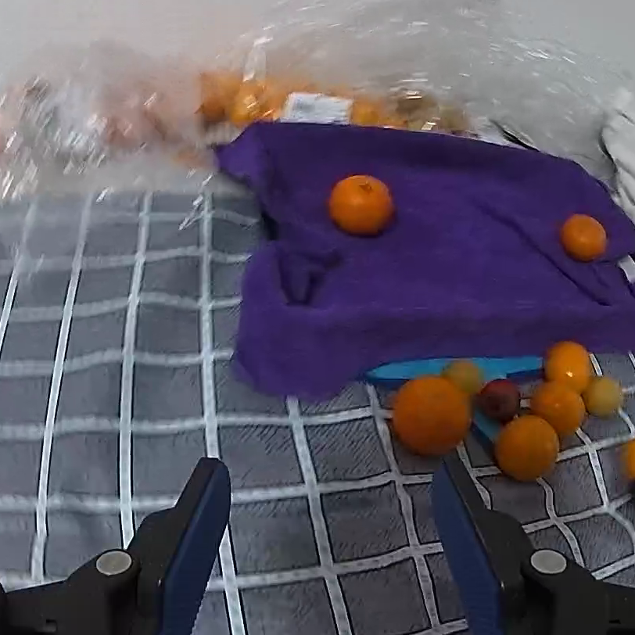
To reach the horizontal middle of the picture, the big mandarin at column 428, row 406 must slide left.
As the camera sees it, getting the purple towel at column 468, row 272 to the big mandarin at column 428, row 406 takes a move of 4.9 cm to the left, 8.0 cm down and 10.0 cm back.
